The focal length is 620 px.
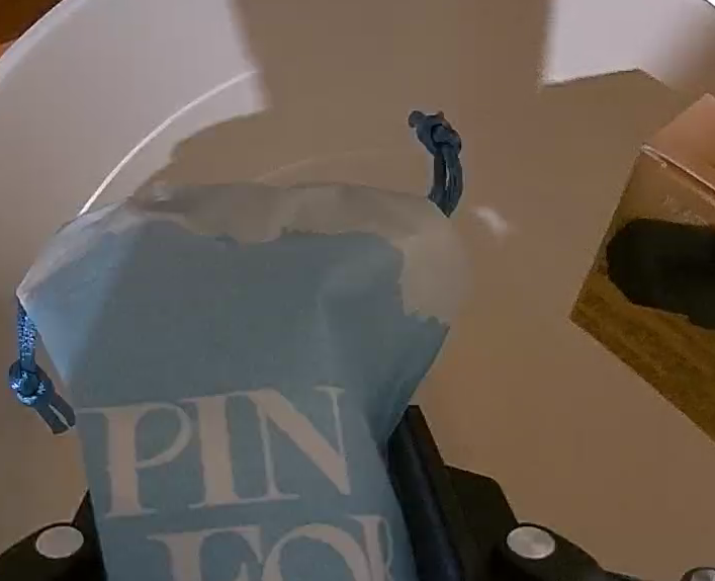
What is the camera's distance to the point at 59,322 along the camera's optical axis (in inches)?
3.32

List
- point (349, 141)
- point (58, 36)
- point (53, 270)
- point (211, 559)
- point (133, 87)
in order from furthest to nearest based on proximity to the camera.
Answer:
point (349, 141), point (133, 87), point (58, 36), point (53, 270), point (211, 559)

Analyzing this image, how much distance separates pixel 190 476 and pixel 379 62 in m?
0.140

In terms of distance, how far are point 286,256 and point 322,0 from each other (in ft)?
0.325

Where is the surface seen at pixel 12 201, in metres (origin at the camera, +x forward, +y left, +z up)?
(0.129, 0.081, 0.021)

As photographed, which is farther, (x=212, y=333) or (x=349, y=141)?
(x=349, y=141)

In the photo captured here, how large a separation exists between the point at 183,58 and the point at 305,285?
0.318ft

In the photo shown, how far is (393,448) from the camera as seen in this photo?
97mm

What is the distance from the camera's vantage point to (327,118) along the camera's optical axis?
0.604ft

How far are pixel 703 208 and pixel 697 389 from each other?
43 mm

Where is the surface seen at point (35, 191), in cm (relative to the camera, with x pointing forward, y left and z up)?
(13.6, 7.8, 2.4)

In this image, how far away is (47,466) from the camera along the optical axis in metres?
0.137

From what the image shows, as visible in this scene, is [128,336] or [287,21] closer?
[128,336]

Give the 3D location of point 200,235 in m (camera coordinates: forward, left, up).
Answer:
(0.093, 0.024, 0.008)

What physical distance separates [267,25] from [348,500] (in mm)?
131

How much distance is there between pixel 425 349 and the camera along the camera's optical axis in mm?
104

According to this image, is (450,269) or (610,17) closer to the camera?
(450,269)

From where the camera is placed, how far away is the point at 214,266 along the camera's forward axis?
0.292 ft

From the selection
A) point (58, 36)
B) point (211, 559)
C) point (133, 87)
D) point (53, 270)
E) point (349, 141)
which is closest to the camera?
point (211, 559)

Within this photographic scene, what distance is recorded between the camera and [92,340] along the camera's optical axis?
0.081 m

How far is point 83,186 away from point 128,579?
0.114 m

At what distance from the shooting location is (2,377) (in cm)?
12.8

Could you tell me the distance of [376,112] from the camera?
18.7 centimetres
